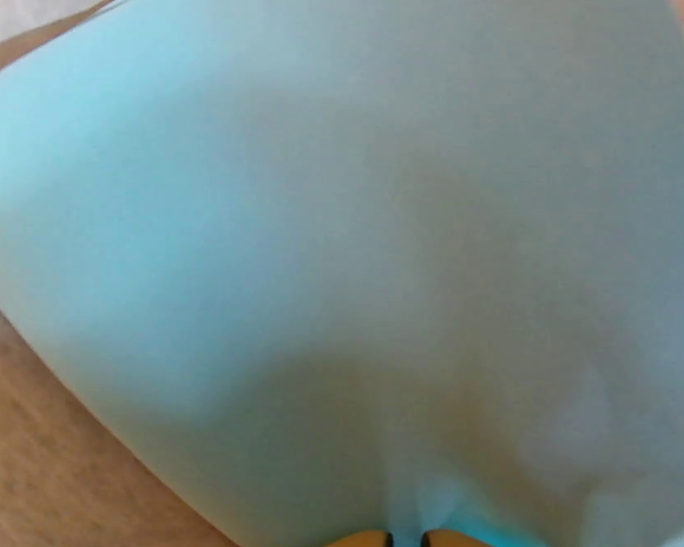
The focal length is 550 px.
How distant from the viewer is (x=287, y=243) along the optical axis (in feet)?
0.24

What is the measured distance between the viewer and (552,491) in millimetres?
72

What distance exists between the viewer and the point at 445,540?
0.08 metres

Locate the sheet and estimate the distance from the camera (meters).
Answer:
(371, 198), 0.075 meters

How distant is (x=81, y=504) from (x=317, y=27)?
0.07 metres

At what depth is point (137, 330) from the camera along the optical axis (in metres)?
0.07

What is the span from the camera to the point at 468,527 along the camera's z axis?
86 mm

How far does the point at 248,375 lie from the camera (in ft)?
0.24

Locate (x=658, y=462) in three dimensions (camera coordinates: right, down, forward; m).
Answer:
(0.039, 0.024, 0.057)

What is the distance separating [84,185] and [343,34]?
1.56 inches

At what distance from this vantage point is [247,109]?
6.9 cm

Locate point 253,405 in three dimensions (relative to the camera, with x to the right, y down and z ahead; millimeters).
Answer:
(-13, 18, 76)

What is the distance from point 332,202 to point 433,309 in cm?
2.1

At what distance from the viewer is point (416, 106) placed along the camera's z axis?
0.07 m

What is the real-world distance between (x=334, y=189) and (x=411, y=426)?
0.04 meters
